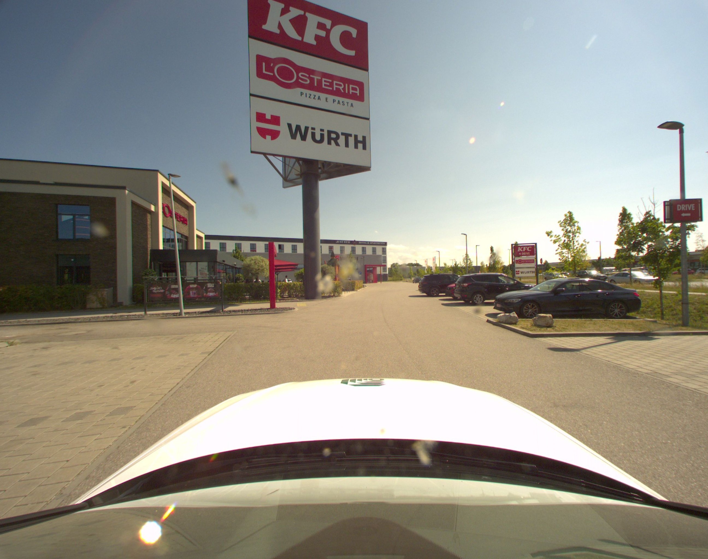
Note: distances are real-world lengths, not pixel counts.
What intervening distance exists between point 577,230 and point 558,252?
1846mm

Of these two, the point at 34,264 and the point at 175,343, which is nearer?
the point at 175,343

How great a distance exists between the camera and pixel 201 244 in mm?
30001

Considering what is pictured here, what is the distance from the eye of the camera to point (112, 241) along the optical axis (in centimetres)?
1579

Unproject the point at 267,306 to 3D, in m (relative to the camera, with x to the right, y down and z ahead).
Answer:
(-5.14, 1.56, 14.85)

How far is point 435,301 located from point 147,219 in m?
20.8

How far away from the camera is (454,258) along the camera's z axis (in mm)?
51534

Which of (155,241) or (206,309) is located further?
(155,241)

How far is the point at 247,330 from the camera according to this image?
8069 mm

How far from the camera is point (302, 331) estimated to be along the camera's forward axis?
775 cm

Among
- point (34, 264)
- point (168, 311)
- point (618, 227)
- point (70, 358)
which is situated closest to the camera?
point (70, 358)

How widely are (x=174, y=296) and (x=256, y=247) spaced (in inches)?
2833

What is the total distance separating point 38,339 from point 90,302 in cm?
957

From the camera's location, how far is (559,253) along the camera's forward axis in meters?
18.1

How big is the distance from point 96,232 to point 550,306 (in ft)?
76.8

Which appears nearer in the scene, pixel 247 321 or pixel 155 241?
pixel 247 321

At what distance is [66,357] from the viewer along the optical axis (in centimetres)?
540

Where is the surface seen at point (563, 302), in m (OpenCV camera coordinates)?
(7.29, 0.87, 9.44)

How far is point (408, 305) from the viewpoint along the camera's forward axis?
1436 centimetres

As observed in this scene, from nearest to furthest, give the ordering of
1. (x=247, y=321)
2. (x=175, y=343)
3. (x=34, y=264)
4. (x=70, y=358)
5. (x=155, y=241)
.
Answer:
(x=70, y=358), (x=175, y=343), (x=247, y=321), (x=34, y=264), (x=155, y=241)

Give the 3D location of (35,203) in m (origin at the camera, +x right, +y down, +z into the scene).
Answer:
(-18.26, -4.15, 14.95)

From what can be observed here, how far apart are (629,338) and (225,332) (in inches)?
418

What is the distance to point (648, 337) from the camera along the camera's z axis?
648cm
